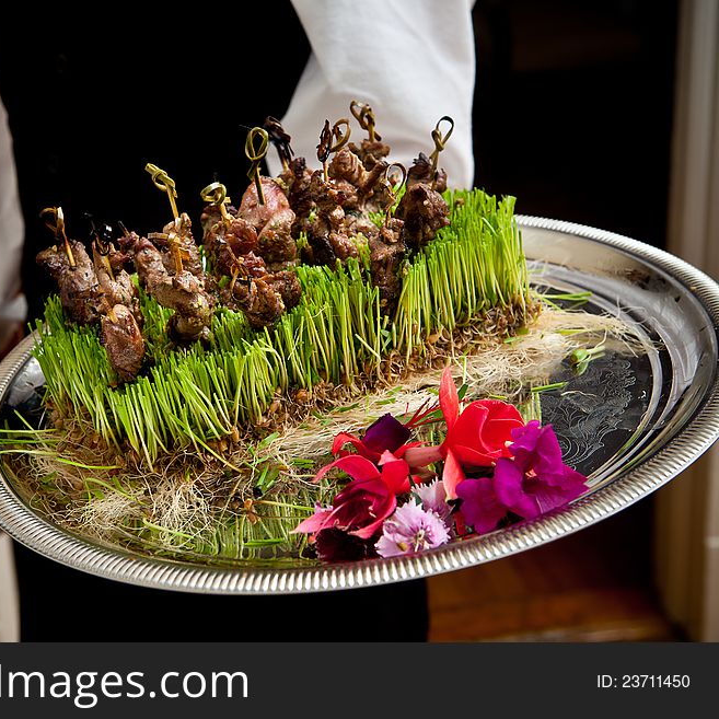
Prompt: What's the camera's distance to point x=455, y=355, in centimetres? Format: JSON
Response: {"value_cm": 100.7}

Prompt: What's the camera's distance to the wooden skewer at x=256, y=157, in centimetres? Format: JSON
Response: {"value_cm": 90.0}

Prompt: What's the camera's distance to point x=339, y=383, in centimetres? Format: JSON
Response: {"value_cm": 98.7}

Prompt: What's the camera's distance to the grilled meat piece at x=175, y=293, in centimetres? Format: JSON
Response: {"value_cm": 93.2}

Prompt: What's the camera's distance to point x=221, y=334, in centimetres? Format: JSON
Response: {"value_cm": 95.9}

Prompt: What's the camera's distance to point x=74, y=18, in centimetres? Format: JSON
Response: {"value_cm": 107.8}

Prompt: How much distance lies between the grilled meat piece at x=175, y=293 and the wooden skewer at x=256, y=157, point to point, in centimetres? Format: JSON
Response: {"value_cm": 9.7}

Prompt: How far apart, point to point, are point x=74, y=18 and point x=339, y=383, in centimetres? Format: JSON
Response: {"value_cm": 32.1}

